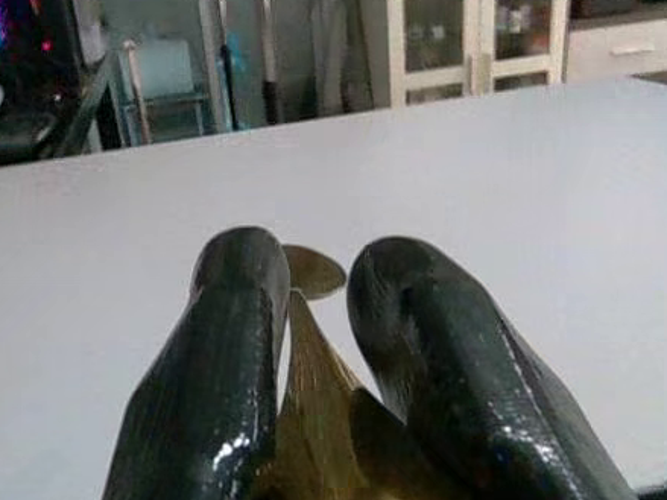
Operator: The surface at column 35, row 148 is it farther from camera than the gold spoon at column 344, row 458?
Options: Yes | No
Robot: Yes
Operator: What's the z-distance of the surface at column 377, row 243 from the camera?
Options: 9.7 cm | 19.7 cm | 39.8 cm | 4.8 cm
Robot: 9.7 cm
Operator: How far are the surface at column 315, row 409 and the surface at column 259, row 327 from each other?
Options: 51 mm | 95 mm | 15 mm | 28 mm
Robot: 15 mm
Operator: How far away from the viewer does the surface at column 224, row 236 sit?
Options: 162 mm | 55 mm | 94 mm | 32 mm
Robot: 94 mm
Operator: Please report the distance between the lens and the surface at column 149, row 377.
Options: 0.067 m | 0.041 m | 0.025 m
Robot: 0.067 m
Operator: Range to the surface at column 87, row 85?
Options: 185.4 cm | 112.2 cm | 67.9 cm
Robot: 112.2 cm
